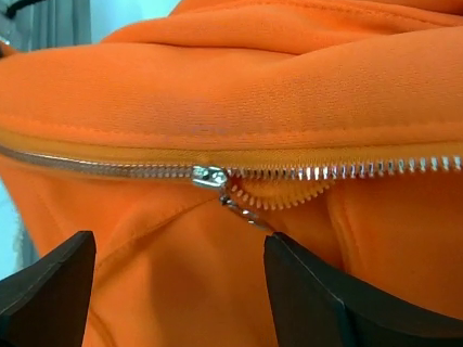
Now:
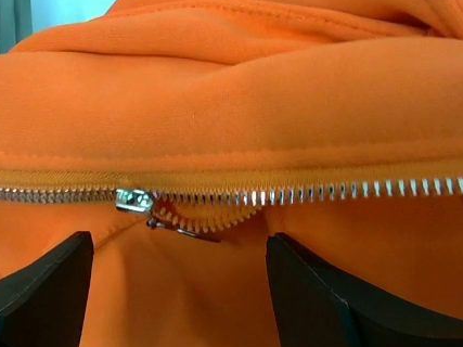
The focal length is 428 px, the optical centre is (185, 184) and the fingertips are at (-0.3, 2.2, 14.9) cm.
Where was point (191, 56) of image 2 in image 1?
[265, 48]
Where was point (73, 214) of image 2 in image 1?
[145, 193]
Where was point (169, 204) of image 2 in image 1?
[240, 182]
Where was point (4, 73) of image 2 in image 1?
[97, 60]
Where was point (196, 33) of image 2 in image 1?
[271, 26]
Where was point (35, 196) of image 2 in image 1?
[119, 171]
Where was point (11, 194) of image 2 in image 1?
[97, 168]
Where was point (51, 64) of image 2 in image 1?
[138, 53]
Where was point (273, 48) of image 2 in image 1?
[345, 39]
